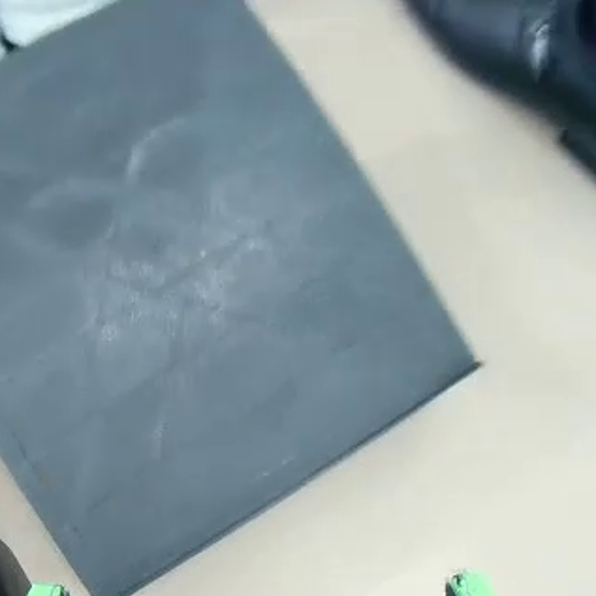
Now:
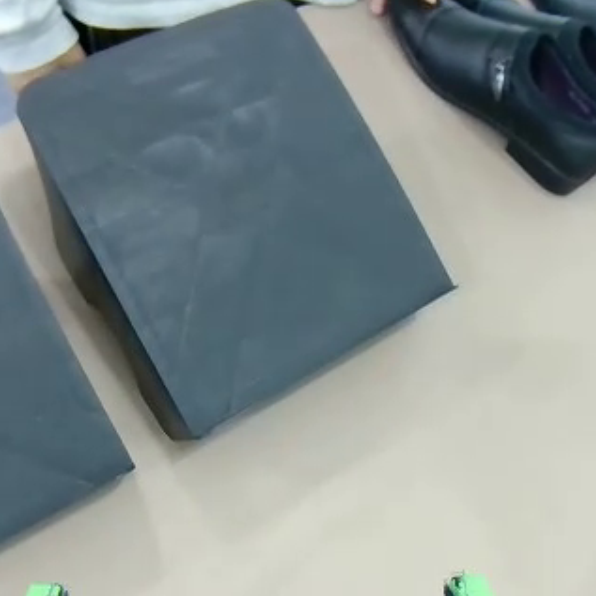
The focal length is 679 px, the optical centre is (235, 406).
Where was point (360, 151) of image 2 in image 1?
[331, 172]
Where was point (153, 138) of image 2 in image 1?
[27, 192]
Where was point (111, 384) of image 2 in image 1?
[30, 509]
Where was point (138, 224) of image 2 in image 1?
[10, 317]
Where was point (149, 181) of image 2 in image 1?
[24, 254]
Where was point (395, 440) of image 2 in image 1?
[408, 570]
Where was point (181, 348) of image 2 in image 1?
[78, 486]
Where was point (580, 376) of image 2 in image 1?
out of view
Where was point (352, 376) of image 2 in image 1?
[348, 485]
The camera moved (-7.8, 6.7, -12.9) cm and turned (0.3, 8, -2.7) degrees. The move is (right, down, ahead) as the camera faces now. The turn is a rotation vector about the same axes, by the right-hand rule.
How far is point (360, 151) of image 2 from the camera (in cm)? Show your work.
Match in image 1: (331, 172)
Lens distortion: too large to triangulate
Estimated depth ≈ 43.8 cm
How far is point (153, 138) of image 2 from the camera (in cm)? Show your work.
Match in image 1: (27, 192)
Lens distortion: too large to triangulate
Estimated depth ≈ 40.4 cm
